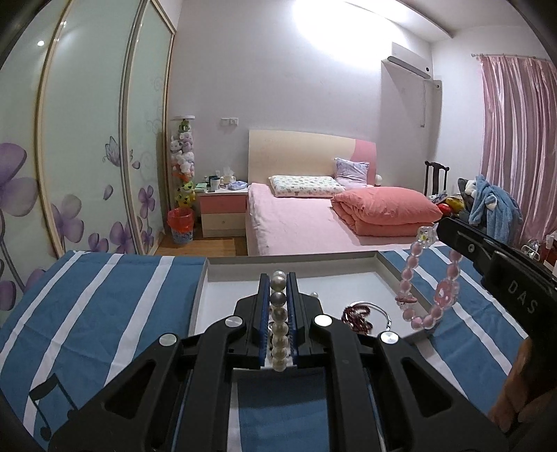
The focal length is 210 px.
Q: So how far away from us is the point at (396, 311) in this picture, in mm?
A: The camera is 282 millimetres from the point at (396, 311).
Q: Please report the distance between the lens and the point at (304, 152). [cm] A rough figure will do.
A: Somewhere near 217 centimetres.
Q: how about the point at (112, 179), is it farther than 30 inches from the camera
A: yes
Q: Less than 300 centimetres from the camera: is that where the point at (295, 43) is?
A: yes
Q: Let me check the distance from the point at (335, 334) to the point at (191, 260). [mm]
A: My estimate is 380 millimetres.
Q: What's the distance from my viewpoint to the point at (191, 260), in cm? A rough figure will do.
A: Depth: 39 centimetres.
